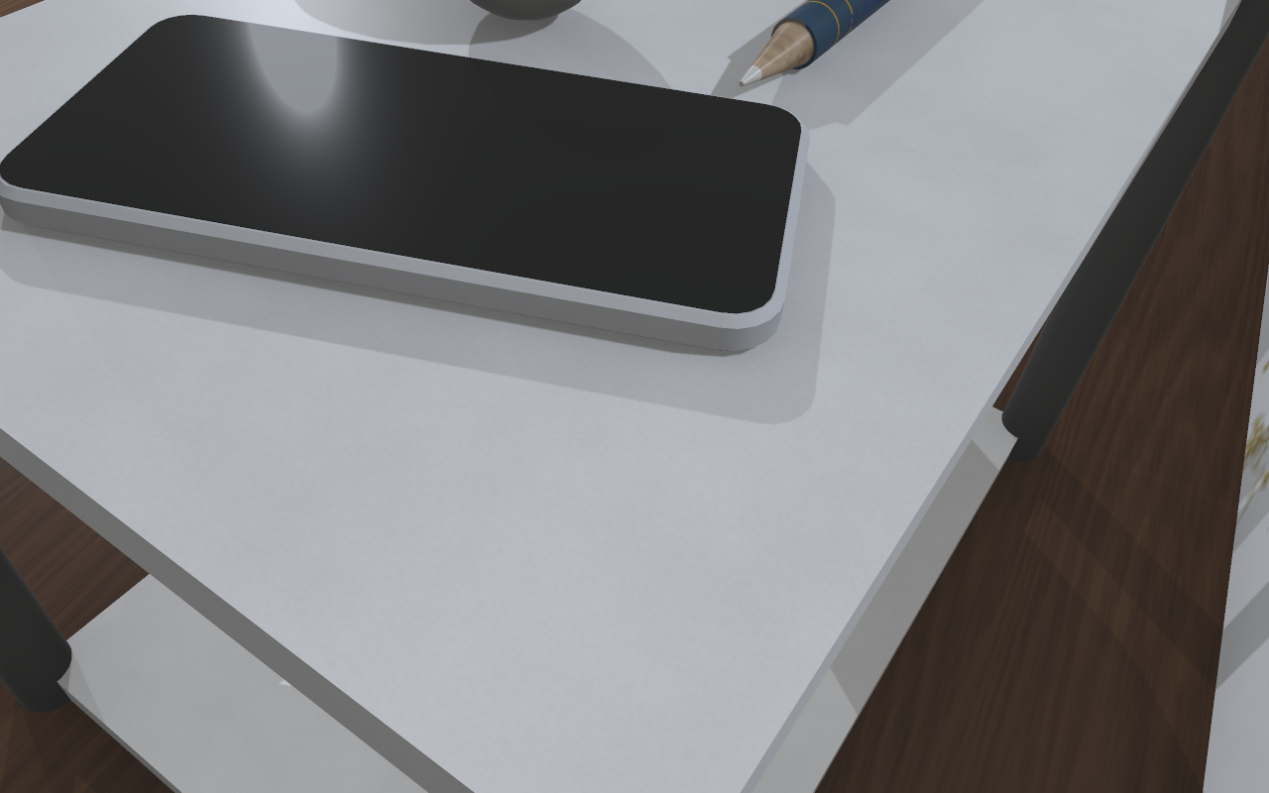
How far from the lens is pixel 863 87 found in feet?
0.758

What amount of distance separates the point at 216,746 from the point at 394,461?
0.710ft

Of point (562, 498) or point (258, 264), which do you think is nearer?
point (562, 498)

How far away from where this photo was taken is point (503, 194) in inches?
7.18

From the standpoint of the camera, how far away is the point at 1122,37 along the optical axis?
0.255 meters

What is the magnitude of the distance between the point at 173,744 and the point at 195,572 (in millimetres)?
218

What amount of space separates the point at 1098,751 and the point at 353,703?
30.4cm

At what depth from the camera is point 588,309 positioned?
16.7cm

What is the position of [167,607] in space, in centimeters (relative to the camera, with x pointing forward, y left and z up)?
(34.9, 16.1, -7.2)

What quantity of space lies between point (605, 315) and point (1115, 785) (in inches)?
10.91

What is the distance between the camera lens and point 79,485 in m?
0.144

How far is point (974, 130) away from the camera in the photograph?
8.71 inches

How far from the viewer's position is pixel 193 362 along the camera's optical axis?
0.161 metres

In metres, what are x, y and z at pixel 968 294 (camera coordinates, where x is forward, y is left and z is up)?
(0.183, -0.060, 0.018)

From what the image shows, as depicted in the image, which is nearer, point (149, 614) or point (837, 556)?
point (837, 556)

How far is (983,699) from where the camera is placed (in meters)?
0.357

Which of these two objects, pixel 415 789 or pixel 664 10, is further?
pixel 415 789
